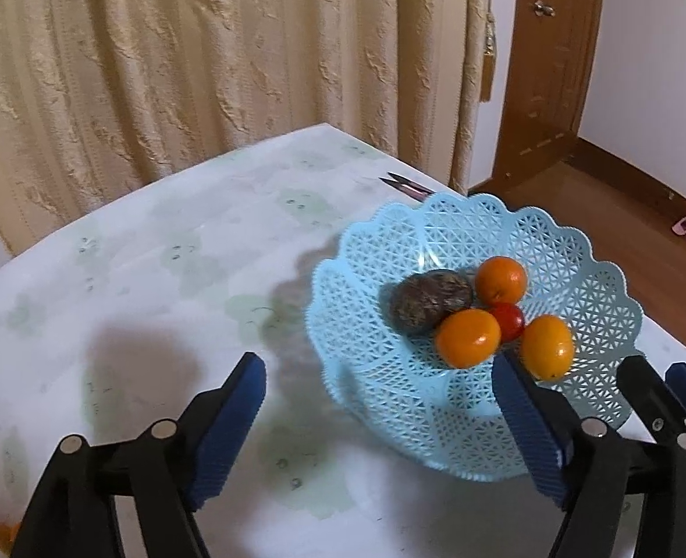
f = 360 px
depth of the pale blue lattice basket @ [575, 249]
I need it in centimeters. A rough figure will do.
23

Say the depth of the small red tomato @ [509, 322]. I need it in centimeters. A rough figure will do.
22

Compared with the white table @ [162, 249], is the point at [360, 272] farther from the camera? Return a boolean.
False

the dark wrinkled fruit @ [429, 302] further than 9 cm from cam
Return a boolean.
True

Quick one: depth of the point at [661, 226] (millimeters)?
1461

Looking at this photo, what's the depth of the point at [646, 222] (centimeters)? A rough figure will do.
149

